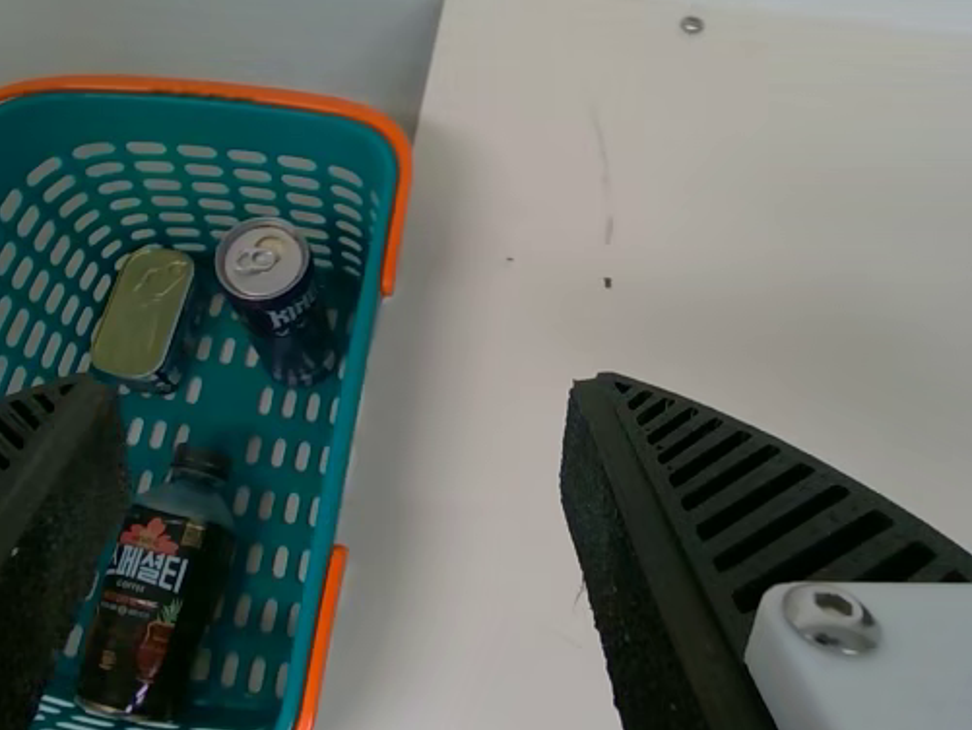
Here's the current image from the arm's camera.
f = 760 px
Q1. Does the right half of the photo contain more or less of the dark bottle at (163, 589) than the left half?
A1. less

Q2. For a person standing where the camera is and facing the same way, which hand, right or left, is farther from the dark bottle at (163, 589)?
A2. right

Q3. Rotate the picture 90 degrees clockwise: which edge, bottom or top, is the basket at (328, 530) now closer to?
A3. top

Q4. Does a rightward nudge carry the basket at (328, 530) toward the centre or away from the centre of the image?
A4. toward the centre

